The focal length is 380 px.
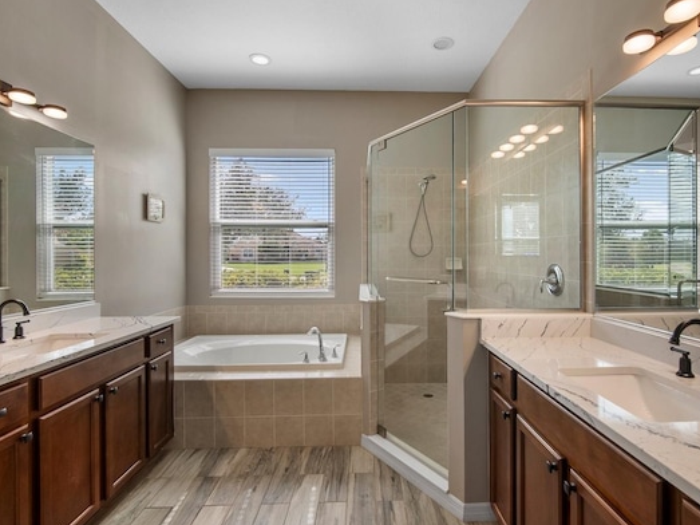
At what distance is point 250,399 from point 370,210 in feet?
5.09

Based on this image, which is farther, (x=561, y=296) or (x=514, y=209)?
(x=514, y=209)

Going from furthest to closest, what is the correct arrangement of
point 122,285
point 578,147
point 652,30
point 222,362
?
1. point 222,362
2. point 122,285
3. point 578,147
4. point 652,30

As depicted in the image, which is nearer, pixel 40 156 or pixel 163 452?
pixel 40 156

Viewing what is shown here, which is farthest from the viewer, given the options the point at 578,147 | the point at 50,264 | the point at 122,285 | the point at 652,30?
the point at 122,285

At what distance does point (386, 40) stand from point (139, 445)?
2.98 m

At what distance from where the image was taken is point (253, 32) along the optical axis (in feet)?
8.86

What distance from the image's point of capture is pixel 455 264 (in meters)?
2.17

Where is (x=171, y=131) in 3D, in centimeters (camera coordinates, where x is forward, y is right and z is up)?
(343, -154, 114)

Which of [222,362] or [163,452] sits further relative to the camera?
[222,362]

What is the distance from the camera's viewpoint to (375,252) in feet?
9.35

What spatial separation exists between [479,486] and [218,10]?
10.2 ft

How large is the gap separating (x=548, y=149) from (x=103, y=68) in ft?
9.31

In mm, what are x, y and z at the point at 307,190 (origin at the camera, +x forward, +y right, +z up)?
(3718, -402, 695)

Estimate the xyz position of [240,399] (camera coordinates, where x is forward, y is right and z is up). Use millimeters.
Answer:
(2555, -708, -896)

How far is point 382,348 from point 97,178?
213 cm

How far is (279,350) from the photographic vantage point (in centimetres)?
342

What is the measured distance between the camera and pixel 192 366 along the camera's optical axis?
272cm

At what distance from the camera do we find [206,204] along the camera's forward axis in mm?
3732

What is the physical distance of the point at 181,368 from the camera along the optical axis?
2732mm

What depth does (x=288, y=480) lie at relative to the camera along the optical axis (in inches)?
85.8

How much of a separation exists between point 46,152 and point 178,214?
1415 mm

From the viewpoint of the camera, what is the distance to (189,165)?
3711 millimetres
